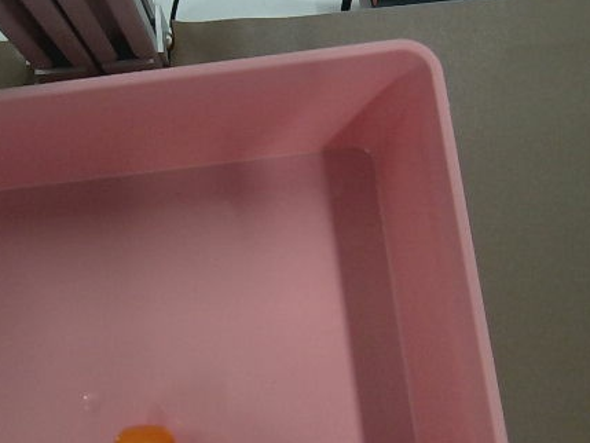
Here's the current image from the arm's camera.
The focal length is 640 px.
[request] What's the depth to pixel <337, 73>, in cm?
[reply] About 24.3 cm
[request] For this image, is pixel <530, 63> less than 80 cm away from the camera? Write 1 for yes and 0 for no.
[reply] 1
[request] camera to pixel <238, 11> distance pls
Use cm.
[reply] About 45.9 cm
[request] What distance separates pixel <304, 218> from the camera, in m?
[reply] About 0.323 m
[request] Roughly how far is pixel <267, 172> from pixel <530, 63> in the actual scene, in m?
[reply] About 0.151 m
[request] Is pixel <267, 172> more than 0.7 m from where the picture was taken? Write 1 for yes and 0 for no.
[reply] 0
